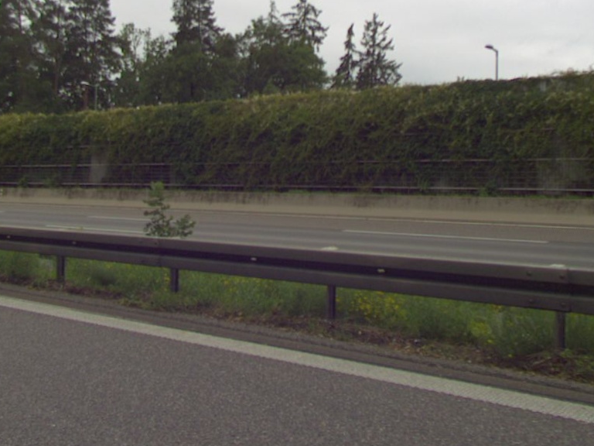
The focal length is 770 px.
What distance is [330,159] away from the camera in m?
31.9

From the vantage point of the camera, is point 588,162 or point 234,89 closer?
point 588,162

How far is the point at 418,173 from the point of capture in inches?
1171

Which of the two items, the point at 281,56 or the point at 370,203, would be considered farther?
the point at 281,56

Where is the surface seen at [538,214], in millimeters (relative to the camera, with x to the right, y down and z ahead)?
(7514, -325, 25060)

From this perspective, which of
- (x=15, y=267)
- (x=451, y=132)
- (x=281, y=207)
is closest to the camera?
(x=15, y=267)

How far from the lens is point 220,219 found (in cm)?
3194

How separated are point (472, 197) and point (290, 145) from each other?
8099mm

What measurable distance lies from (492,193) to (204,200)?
1216 cm

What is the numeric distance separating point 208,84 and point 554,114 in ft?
133

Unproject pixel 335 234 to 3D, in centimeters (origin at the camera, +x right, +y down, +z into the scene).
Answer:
(115, 31, 2407)

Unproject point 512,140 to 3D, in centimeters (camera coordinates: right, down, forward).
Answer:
(741, -281, 2740)

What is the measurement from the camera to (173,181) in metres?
37.6

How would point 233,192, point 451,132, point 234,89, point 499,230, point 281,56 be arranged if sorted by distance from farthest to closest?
1. point 281,56
2. point 234,89
3. point 233,192
4. point 451,132
5. point 499,230

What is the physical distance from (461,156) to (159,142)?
15608 mm

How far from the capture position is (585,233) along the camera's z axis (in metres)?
23.7

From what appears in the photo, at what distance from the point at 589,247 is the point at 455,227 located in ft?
23.1

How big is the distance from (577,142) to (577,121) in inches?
26.4

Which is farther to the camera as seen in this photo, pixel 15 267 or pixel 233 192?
pixel 233 192

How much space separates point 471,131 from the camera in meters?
28.1

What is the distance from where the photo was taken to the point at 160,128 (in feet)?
123

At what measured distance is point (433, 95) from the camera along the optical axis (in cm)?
2931

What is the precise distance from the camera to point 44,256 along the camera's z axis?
882 centimetres
